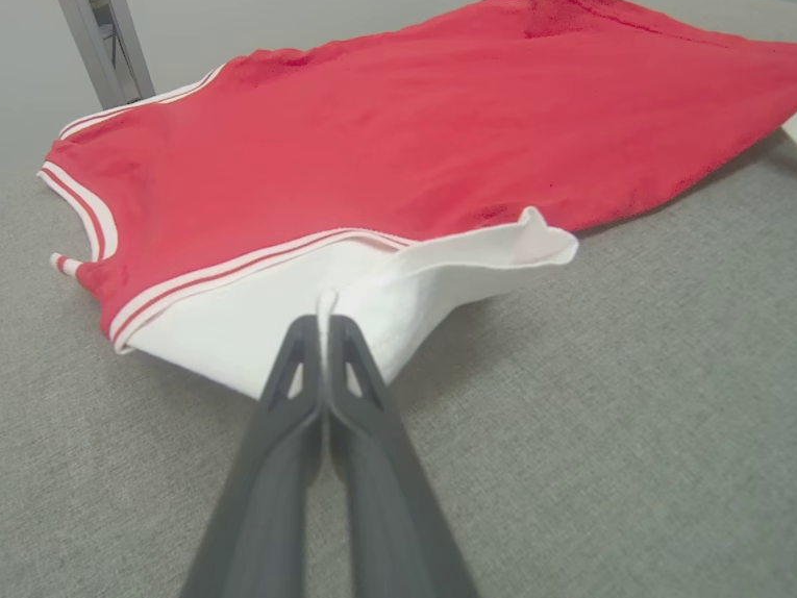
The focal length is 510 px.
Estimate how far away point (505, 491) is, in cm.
16.1
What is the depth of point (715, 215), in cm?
23.8
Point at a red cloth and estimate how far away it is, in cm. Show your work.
Position in the image: (553, 101)
Edges: (112, 214), (794, 43)
Size in pixels = sqrt((794 - 112)**2 + (214 - 43)**2) = 703 px
Actual size ~ 40.9 cm
Depth = focal length * actual size / size in pixels = 510 * 40.9 / 703 = 29.7 cm
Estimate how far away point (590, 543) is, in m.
0.150
